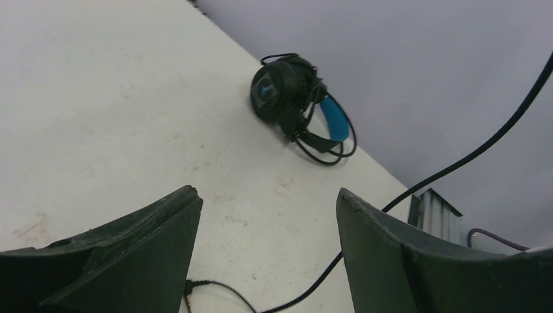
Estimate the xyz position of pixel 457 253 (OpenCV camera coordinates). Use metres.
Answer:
(0.042, 0.021, 0.063)

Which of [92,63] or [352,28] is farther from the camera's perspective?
[352,28]

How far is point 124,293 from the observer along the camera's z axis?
0.078 m

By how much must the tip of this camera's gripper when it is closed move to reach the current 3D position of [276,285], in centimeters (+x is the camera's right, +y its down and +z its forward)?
(0.7, 12.3, 16.4)

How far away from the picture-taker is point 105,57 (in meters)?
0.407

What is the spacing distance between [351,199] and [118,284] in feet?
0.290

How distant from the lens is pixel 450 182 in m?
0.619

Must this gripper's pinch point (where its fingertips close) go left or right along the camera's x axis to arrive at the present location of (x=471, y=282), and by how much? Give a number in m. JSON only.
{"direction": "right", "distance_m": 0.038}

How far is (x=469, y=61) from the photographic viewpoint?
510 mm

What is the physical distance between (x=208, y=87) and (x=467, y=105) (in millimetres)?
491

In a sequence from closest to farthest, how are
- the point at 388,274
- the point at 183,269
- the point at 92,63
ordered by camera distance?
1. the point at 388,274
2. the point at 183,269
3. the point at 92,63

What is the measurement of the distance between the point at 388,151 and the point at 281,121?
1.039ft

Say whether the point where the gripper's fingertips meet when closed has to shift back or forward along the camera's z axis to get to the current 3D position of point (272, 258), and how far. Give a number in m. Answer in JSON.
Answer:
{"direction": "forward", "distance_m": 0.183}

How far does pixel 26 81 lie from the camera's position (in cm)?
31.9

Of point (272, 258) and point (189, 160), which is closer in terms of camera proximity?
point (272, 258)

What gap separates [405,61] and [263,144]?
0.343 metres

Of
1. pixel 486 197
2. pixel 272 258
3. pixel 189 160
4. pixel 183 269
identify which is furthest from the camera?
pixel 486 197

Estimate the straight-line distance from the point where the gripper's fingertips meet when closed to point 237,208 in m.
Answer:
0.213

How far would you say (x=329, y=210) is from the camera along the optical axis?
1.433ft

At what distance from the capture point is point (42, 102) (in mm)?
313

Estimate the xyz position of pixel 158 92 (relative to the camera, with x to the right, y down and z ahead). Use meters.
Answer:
(-0.171, -0.099, 0.415)

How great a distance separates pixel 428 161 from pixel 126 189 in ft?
1.942

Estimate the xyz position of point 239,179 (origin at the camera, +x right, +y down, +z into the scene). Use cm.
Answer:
(-4.9, 2.7, 38.6)

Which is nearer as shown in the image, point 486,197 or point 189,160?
point 189,160

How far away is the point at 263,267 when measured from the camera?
1.048ft

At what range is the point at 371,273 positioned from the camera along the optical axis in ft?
0.301

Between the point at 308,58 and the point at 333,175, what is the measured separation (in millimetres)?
300
